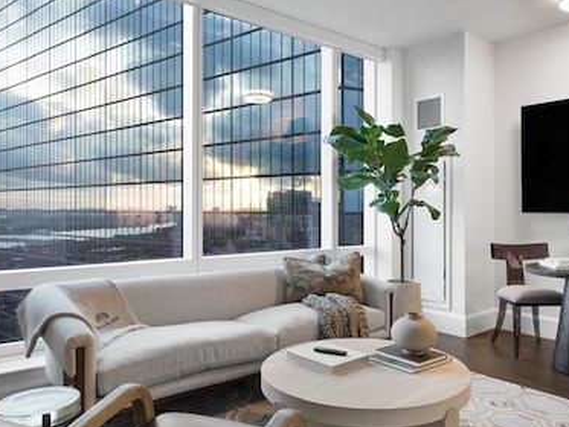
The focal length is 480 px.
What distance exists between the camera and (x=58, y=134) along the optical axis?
341 cm

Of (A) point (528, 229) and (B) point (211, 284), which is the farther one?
(A) point (528, 229)

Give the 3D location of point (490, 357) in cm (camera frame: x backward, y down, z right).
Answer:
(-366, 114, 164)

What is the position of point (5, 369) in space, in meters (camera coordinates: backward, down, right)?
(-2.84, 0.89, -1.57)

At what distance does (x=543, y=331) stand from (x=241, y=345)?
301cm

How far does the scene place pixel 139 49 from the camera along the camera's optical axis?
3737 mm

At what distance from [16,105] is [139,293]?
1.45m

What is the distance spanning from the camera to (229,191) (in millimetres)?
4143

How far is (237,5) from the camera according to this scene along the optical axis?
12.8 feet

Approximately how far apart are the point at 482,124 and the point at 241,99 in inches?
89.9

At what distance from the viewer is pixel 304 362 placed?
2245 mm

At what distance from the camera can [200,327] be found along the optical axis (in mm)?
2899

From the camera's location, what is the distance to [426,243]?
4620 millimetres

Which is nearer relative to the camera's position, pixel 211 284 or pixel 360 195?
pixel 211 284

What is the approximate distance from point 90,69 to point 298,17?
1761 mm

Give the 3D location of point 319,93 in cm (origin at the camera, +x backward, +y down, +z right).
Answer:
(-479, -119, 36)

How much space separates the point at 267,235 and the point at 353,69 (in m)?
1.99

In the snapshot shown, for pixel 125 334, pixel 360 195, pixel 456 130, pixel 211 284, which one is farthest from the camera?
pixel 360 195

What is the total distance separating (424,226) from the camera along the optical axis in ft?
15.2

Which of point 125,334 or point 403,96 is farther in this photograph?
point 403,96

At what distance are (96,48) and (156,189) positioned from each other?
108 cm

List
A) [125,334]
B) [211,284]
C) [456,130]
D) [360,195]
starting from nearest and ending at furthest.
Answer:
[125,334] < [211,284] < [456,130] < [360,195]

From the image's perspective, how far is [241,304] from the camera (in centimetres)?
345
